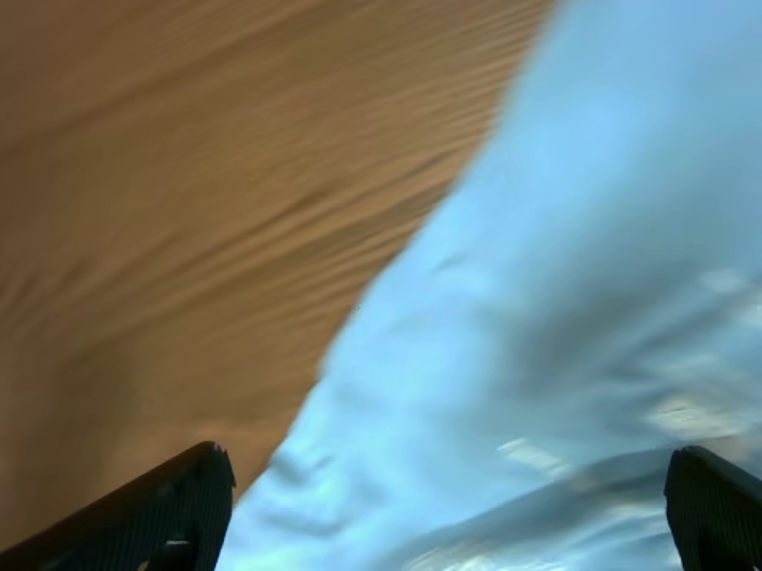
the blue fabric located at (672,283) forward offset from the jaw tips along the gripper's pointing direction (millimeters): 140
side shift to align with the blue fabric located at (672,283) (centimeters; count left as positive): -10
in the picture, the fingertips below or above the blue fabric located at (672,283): below
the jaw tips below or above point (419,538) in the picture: above
